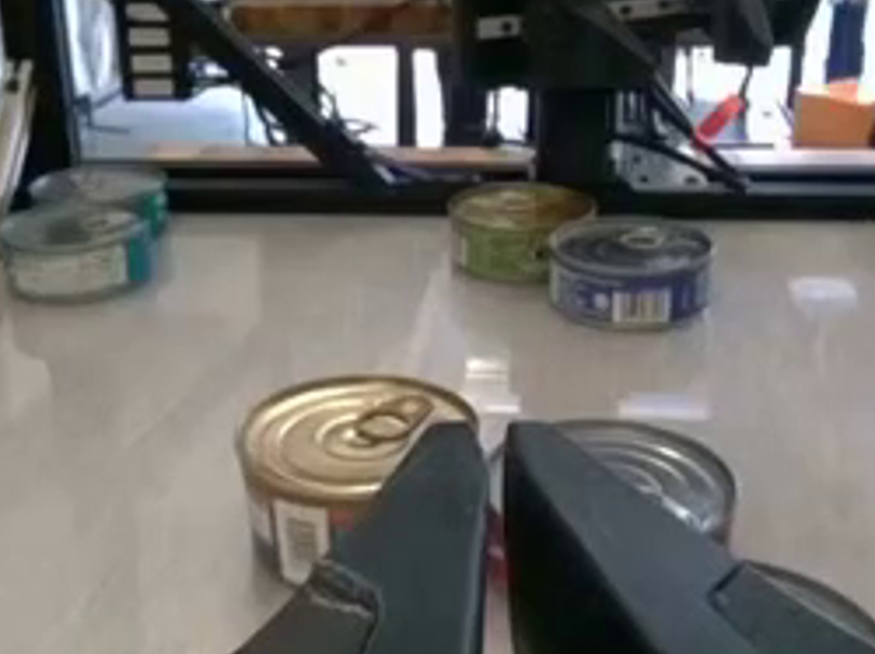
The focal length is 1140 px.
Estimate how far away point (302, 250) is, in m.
0.677
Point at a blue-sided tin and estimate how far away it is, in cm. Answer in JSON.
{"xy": [631, 264], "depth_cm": 57.0}
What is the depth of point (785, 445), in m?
0.443
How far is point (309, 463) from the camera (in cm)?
36.9
